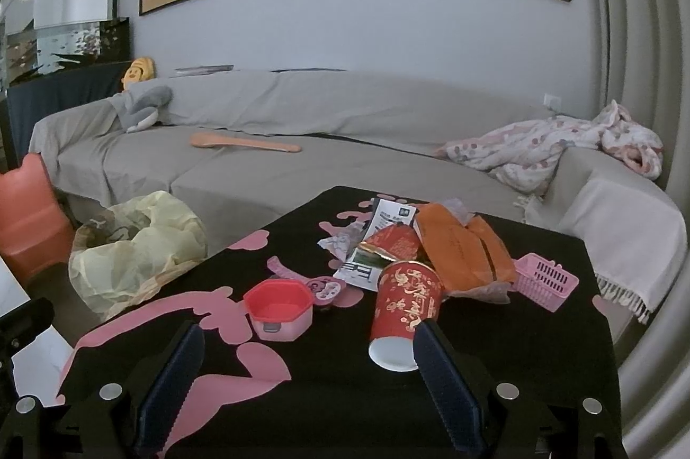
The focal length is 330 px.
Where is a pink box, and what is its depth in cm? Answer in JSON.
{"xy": [279, 308], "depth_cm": 32.5}
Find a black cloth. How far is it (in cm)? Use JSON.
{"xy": [361, 440], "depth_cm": 20.4}
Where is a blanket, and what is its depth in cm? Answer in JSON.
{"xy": [557, 144], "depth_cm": 67.2}
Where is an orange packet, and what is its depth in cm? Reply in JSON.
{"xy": [462, 250], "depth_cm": 33.6}
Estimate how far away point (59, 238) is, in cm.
90.3
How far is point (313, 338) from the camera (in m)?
0.31
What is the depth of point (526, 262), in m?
0.36
